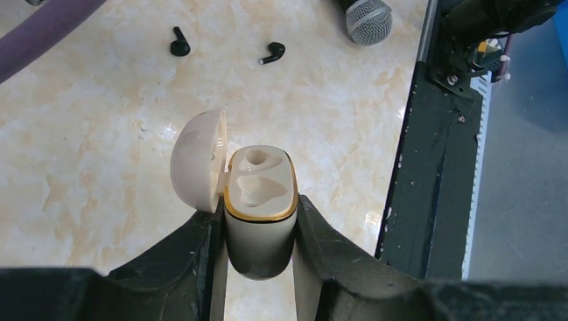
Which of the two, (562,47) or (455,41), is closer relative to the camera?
(455,41)

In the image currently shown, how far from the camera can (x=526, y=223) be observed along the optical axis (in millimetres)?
523

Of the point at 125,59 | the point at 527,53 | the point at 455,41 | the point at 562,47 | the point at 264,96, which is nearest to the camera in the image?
the point at 125,59

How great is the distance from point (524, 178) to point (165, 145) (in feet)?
1.60

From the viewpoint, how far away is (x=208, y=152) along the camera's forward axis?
0.11 metres

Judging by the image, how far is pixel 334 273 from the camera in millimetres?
75

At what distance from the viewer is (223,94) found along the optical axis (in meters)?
0.36

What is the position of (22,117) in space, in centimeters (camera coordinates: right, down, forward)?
(-20.3, -3.3, 27.8)

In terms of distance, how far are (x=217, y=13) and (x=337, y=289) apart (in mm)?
364

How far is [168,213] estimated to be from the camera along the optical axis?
316 millimetres

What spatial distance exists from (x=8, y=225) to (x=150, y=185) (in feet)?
0.34

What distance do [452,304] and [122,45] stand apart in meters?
0.35

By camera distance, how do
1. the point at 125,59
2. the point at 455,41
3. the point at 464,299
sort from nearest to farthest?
the point at 464,299 → the point at 125,59 → the point at 455,41

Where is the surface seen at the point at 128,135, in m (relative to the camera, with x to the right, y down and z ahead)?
(-0.133, -0.022, 0.313)

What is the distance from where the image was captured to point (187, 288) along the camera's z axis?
0.218 feet

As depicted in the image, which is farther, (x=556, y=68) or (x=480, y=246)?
(x=556, y=68)

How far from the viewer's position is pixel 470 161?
19.53 inches

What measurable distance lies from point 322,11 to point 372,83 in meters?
0.10

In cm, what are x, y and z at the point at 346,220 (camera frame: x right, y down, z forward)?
(6.3, 6.2, 39.8)

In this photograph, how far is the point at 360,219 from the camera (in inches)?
15.99

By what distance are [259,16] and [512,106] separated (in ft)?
1.31

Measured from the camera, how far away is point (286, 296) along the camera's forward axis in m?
0.35
